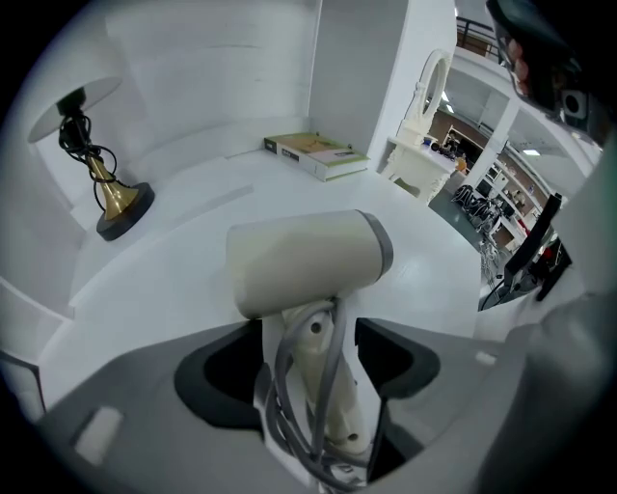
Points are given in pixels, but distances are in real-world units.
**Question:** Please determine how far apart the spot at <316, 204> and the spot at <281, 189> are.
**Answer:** 2.7 inches

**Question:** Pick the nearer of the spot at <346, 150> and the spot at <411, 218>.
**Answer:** the spot at <411, 218>

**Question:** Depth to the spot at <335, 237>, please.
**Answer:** 3.6 inches

